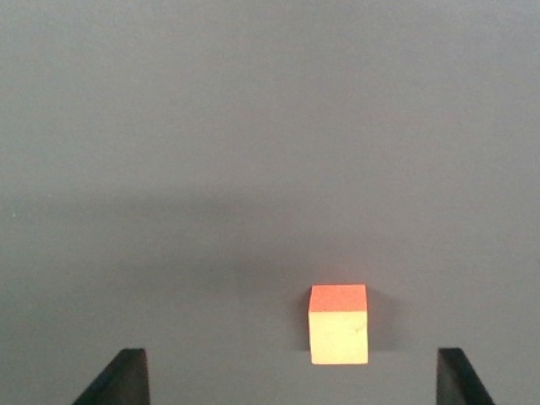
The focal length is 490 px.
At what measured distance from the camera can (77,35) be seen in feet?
1.706

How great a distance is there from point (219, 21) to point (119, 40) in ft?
0.351

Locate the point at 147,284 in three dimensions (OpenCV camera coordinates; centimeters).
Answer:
(-14.3, 9.6, 59.5)

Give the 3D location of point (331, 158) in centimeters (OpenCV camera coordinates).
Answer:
(6.6, -4.6, 51.7)

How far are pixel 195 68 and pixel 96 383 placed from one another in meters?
0.425

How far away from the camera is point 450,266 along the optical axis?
0.532 m

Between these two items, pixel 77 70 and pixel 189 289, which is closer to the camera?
pixel 77 70

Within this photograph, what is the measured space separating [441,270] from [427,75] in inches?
8.40

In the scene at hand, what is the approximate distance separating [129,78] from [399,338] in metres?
0.416

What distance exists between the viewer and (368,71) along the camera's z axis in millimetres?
486

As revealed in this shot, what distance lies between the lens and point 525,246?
1.684ft

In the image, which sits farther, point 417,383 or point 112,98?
point 417,383

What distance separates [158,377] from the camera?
63.2 cm

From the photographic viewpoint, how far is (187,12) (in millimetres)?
496

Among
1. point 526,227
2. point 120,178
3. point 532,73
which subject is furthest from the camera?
point 120,178

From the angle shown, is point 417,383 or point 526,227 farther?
point 417,383

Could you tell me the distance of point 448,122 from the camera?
0.488 metres

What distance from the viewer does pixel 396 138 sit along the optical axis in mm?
501

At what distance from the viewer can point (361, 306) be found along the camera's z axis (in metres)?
0.509

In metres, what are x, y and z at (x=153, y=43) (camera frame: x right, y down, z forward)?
(-0.118, -0.162, 0.510)

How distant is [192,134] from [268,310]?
0.719 feet

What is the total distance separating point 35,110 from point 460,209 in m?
0.470

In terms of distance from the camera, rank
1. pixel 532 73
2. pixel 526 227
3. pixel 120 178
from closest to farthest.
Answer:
pixel 532 73 < pixel 526 227 < pixel 120 178
